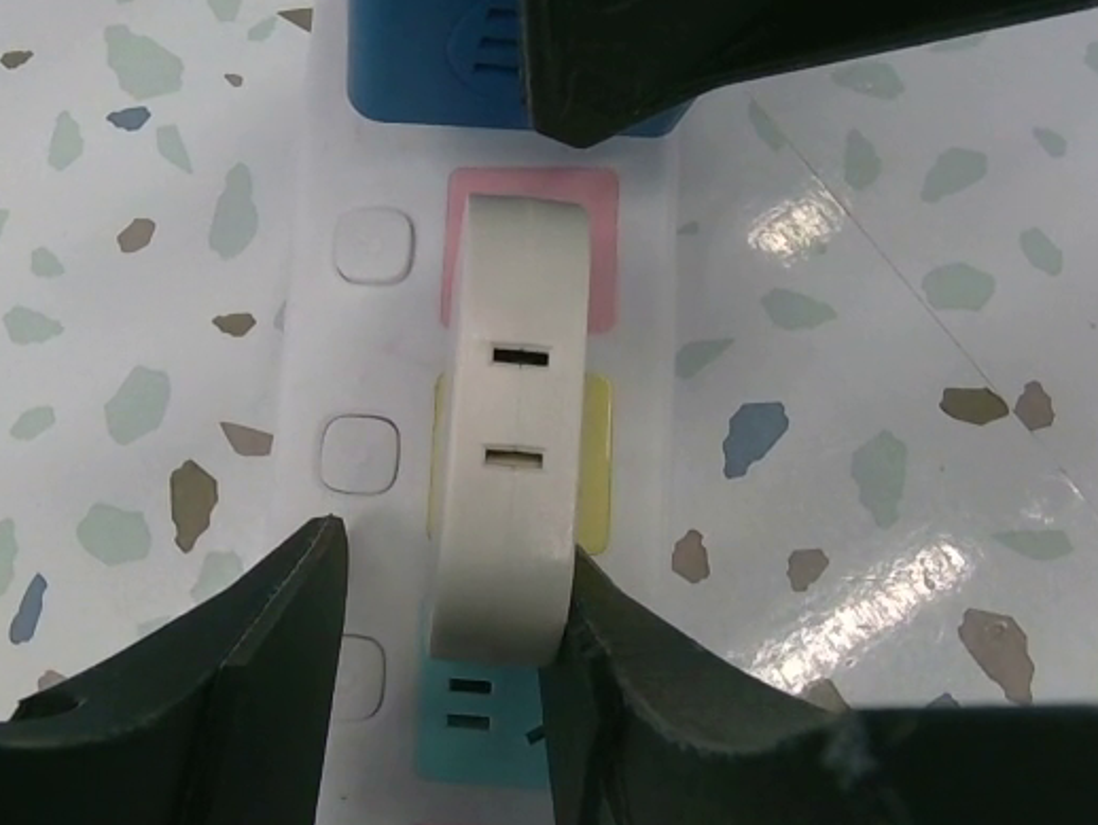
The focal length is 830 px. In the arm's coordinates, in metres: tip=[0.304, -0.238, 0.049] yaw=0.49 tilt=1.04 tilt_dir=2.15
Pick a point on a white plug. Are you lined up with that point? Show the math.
White plug: at (522, 289)
Spot straight below the gripper: (442, 538)
Offset right in the picture ≈ 0.018 m
Offset up in the picture ≈ 0.031 m
Picture right, in the arm's axes = (cos(yaw), sin(yaw)) = (cos(0.49), sin(0.49)) = (0.882, 0.471)
Picture up, in the arm's axes = (-sin(yaw), cos(yaw)) = (-0.471, 0.882)
Move = offset right × picture right + offset up × picture up = 0.018 × (0.882, 0.471) + 0.031 × (-0.471, 0.882) = (0.001, 0.036) m
New position = tip + move = (0.304, -0.238) + (0.001, 0.036) = (0.305, -0.202) m
Length of the move = √(0.001² + 0.036²) = 0.036 m
Lined up (within 0.02 m)? 0.036 ≥ 0.02, so no
